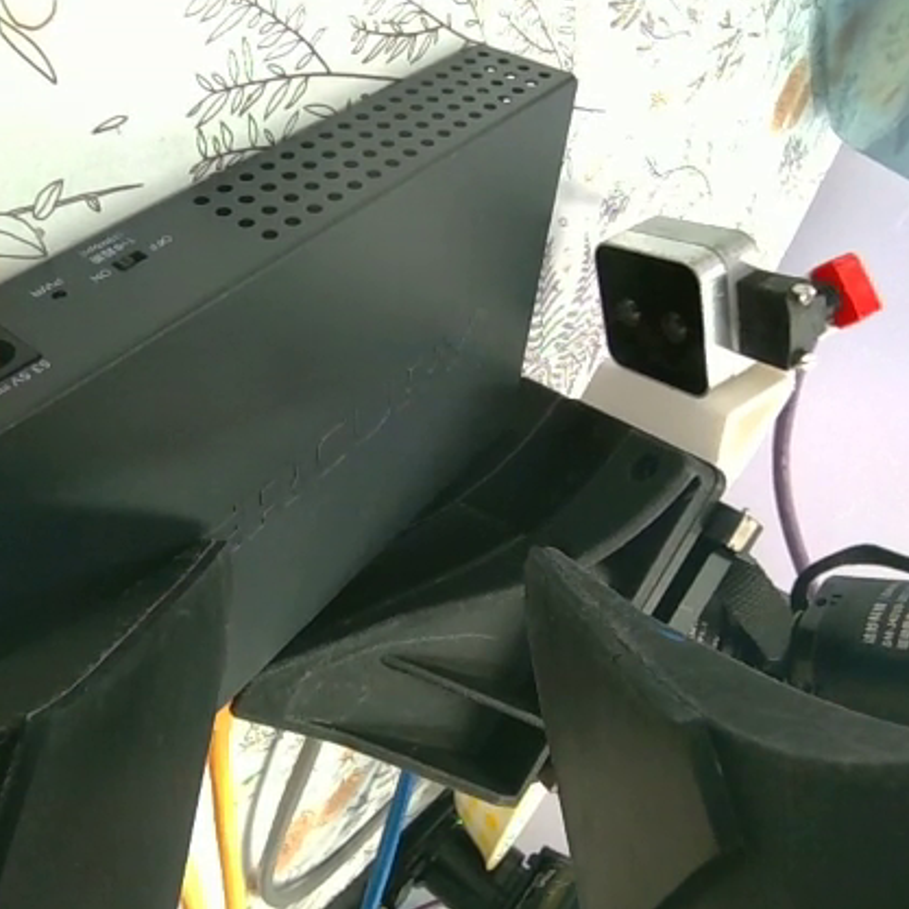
the red plug at (842, 275) left-right relation to gripper: right
gripper advance to level with the red plug at (842, 275): 96 millimeters
